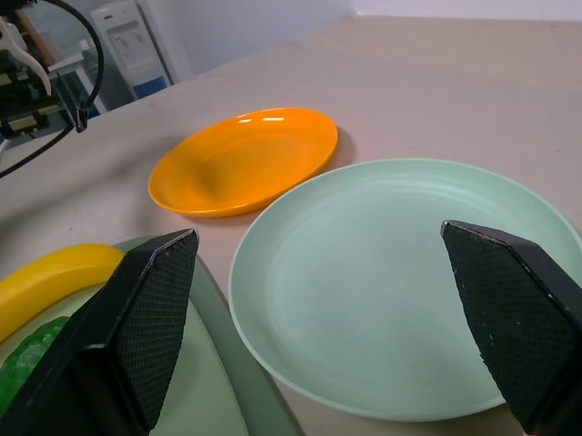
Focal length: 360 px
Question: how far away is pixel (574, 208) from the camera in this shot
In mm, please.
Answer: 216 mm

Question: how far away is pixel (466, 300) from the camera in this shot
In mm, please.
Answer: 91 mm

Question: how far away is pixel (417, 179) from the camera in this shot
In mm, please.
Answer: 268 mm

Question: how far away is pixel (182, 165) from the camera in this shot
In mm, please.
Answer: 386 mm

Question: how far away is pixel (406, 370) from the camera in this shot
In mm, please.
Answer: 164 mm

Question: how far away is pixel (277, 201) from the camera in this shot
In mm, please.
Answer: 256 mm

